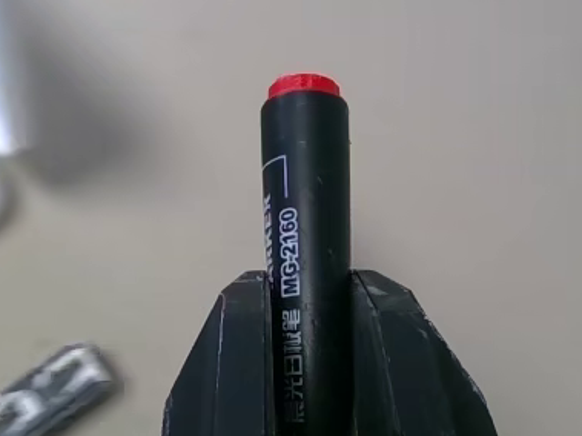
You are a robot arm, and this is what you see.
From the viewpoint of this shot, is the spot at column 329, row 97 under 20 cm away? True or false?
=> True.
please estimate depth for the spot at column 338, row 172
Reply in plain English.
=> In camera coordinates, the spot at column 338, row 172 has a depth of 12.0 cm.
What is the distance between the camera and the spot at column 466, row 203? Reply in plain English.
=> From where the picture was taken, the spot at column 466, row 203 is about 22.3 cm away.
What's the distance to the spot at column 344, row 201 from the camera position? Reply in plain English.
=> The z-distance from the camera to the spot at column 344, row 201 is 12.1 cm.
